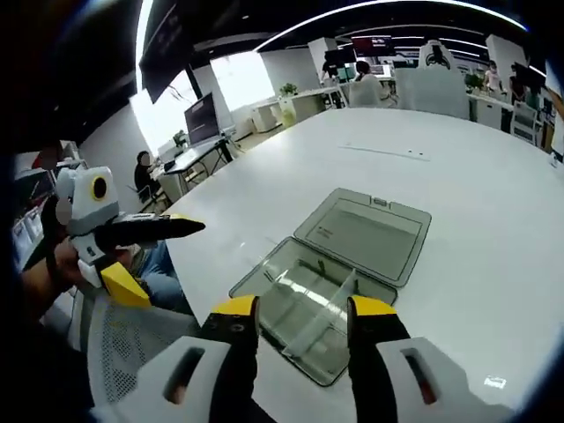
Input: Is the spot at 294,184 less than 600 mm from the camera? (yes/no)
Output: yes
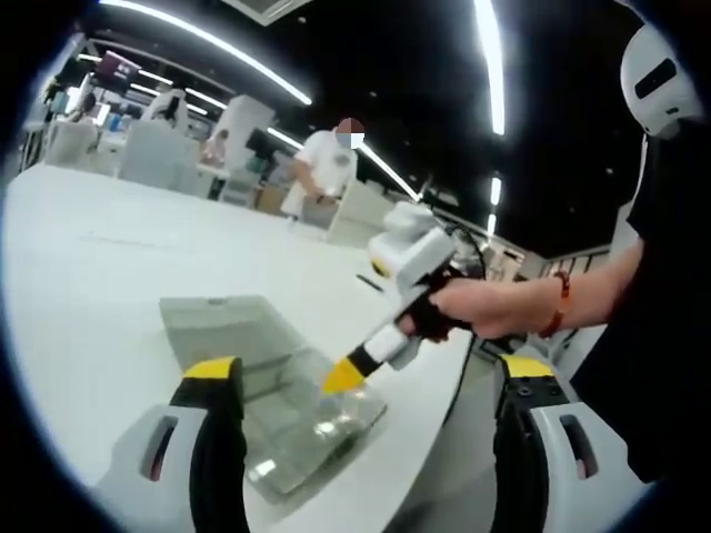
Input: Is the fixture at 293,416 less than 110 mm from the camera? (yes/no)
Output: no
